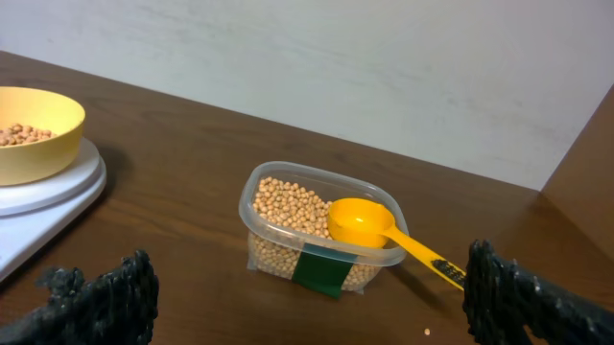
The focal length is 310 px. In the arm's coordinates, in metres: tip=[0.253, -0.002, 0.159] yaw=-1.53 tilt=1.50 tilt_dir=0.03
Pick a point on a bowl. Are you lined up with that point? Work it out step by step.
Bowl: pixel (41, 109)
Where the gripper would land if lowered vertically: below the image
Offset right in the image ~ -0.259 m
Offset up in the image ~ 0.239 m
Image right, in the arm's axes = (cos(yaw), sin(yaw)) = (cos(-1.53), sin(-1.53)) = (0.041, -0.999)
Image up, in the arm's axes = (-sin(yaw), cos(yaw)) = (0.999, 0.041)
Move = offset right * image right + offset up * image up = -0.259 * (0.041, -0.999) + 0.239 * (0.999, 0.041) = (0.228, 0.269) m
Target = tip + move = (0.253, -0.002) + (0.228, 0.269) = (0.481, 0.267) m
Length of the move = sqrt(0.228**2 + 0.269**2) = 0.353 m
Lined up (within 0.02 m)? 0.353 >= 0.02, so no
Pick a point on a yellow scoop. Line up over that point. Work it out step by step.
Yellow scoop: pixel (361, 220)
Where the gripper would land if lowered vertically: below the image
Offset right in the image ~ 0.083 m
Offset up in the image ~ 0.189 m
Image right, in the arm's axes = (cos(yaw), sin(yaw)) = (cos(-1.53), sin(-1.53)) = (0.041, -0.999)
Image up, in the arm's axes = (-sin(yaw), cos(yaw)) = (0.999, 0.041)
Move = offset right * image right + offset up * image up = 0.083 * (0.041, -0.999) + 0.189 * (0.999, 0.041) = (0.192, -0.075) m
Target = tip + move = (0.253, -0.002) + (0.192, -0.075) = (0.445, -0.077) m
Length of the move = sqrt(0.192**2 + (-0.075)**2) = 0.206 m
Lined up before moving (within 0.02 m)? 0.206 >= 0.02, so no
